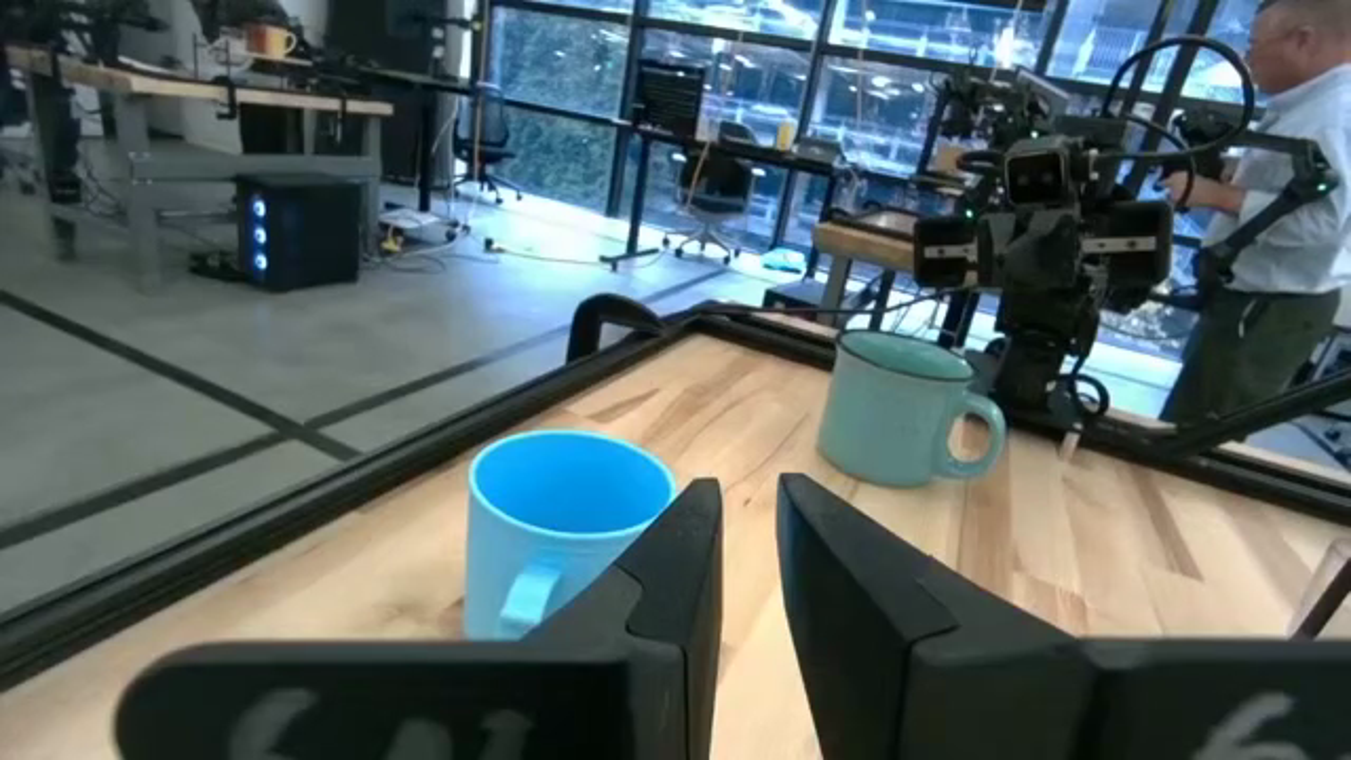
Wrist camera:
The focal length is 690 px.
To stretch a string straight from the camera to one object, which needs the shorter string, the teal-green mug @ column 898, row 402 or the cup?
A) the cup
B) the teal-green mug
B) the teal-green mug
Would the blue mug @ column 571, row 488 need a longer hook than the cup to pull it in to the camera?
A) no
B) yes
A) no
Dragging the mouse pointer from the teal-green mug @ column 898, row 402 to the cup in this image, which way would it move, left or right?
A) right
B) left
B) left
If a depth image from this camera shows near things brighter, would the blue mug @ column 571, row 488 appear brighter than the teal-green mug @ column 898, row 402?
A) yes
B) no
A) yes
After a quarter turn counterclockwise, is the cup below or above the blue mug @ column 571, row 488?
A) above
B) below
B) below
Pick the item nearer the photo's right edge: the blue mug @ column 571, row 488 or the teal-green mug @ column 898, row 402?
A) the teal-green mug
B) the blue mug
A) the teal-green mug
